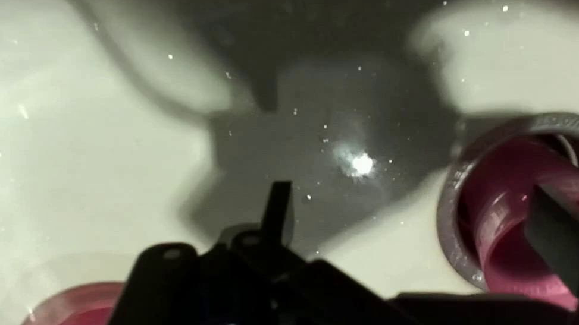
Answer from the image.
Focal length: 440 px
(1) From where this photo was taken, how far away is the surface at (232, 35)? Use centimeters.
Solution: ~20.1 cm.
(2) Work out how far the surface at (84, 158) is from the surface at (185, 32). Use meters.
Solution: ~0.082 m.
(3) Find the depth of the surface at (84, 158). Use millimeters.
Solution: ~226 mm.
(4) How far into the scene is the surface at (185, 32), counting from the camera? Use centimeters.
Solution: ~20.2 cm.
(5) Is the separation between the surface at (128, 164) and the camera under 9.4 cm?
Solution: No.
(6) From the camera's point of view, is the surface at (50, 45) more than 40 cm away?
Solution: No.
